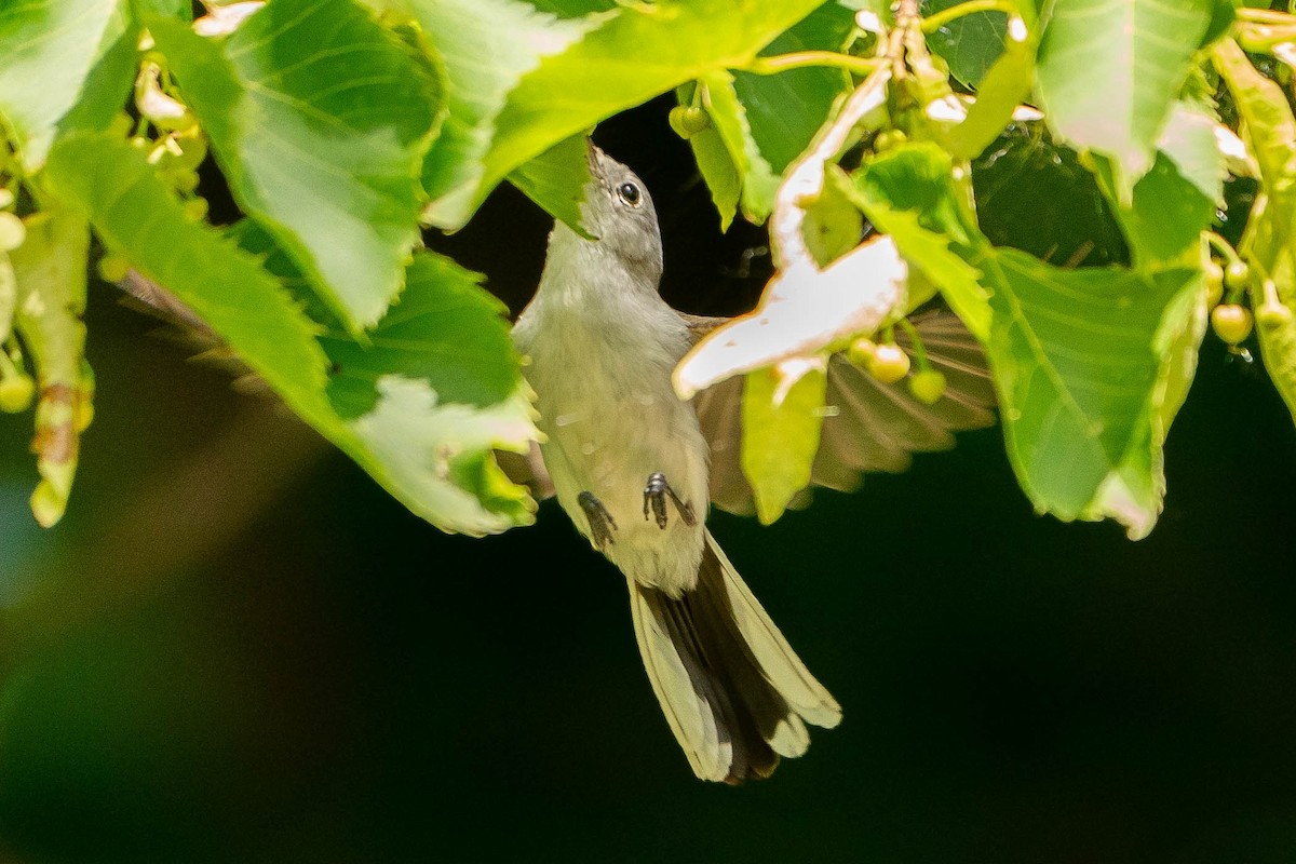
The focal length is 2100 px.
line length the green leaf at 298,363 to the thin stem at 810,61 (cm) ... 10.1
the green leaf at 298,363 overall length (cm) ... 9.4
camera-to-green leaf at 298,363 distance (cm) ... 32.9
